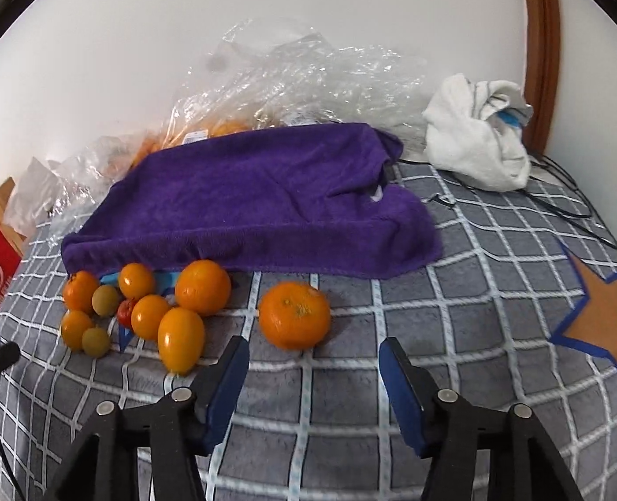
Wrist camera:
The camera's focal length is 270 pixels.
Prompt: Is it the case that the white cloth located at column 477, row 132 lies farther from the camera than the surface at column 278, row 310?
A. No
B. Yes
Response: B.

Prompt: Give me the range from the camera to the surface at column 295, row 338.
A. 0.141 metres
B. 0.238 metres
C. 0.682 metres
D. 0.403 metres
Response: A.

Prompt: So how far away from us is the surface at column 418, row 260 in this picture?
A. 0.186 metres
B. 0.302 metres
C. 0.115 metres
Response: A.

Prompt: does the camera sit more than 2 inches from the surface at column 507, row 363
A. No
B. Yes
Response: B.

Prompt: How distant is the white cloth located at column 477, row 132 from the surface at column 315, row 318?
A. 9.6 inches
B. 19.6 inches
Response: A.

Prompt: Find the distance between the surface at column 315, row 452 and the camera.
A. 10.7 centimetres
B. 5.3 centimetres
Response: A.

